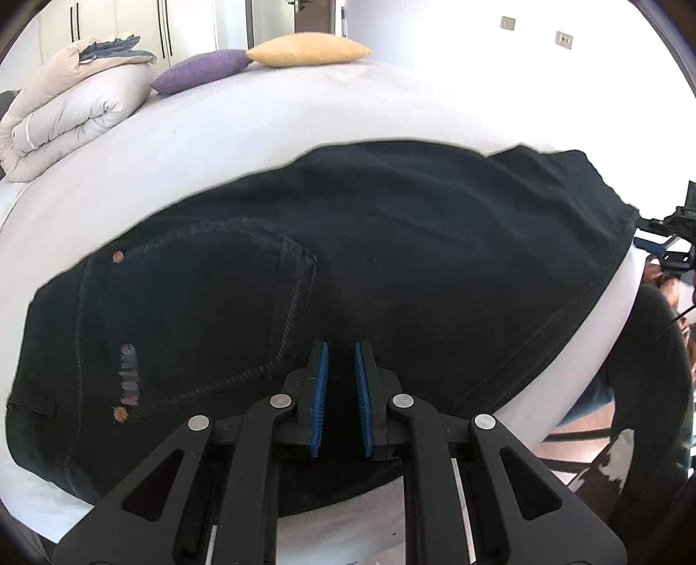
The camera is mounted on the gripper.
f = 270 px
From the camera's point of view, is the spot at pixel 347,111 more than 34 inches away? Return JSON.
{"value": false}
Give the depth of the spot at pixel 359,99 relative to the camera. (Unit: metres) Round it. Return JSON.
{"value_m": 0.44}
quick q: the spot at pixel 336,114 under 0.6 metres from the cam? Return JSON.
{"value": true}
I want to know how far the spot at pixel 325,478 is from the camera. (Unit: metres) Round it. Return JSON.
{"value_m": 0.10}
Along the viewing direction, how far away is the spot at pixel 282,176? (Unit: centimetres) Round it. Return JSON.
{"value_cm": 20}
